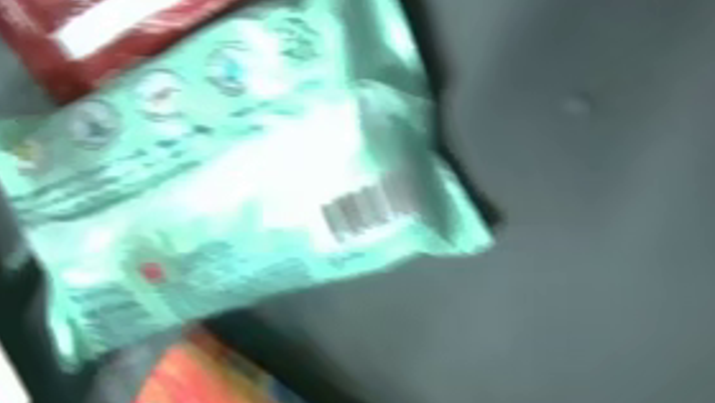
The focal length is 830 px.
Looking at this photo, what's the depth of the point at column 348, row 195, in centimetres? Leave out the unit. 20.6
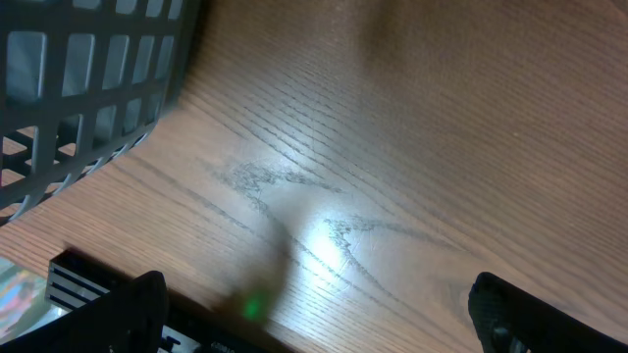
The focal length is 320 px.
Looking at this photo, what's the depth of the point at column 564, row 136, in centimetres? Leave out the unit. 21.9
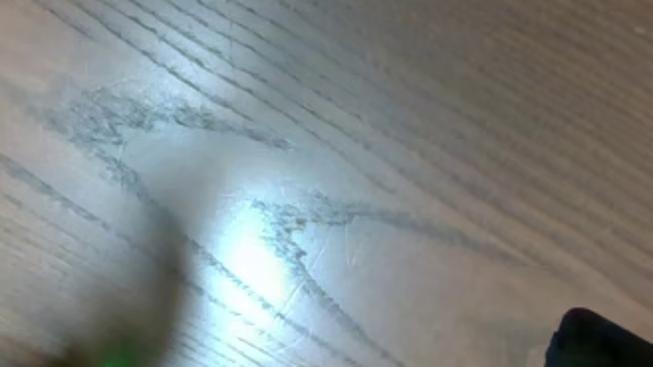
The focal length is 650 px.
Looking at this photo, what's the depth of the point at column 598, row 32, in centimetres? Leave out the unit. 23.7
